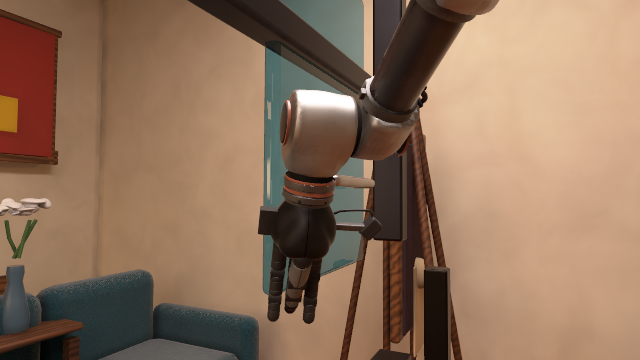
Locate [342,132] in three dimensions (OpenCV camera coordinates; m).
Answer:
(0.023, -0.050, 0.430)

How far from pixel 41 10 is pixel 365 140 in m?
3.41

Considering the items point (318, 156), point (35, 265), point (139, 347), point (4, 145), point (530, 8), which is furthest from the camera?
point (35, 265)

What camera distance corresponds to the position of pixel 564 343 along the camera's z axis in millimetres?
1898

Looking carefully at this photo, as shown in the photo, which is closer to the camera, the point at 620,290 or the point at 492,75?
the point at 620,290

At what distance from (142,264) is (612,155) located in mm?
2991

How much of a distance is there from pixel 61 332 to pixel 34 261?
4.164ft

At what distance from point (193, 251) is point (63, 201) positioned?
3.573ft

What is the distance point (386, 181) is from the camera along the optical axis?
1075 millimetres

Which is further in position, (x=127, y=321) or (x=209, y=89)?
(x=209, y=89)

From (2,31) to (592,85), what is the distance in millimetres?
3339

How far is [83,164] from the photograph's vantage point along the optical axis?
319.5 cm

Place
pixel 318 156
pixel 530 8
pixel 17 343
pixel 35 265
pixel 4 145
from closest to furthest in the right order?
pixel 318 156, pixel 17 343, pixel 530 8, pixel 4 145, pixel 35 265

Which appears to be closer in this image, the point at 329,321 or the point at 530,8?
the point at 530,8

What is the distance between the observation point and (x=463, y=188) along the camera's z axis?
6.934ft

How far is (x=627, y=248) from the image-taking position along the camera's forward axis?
1810 millimetres

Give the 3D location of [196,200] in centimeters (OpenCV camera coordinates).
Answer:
(-85.8, 14.2, 286.9)

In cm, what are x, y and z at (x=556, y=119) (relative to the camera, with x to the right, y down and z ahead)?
(111.5, -28.5, 194.6)

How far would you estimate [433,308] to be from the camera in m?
0.97

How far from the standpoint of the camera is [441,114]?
85.63 inches

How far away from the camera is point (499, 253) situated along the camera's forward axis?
203.0 centimetres

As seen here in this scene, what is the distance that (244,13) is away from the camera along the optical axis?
19.13 inches

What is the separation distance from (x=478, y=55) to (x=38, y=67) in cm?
278.0
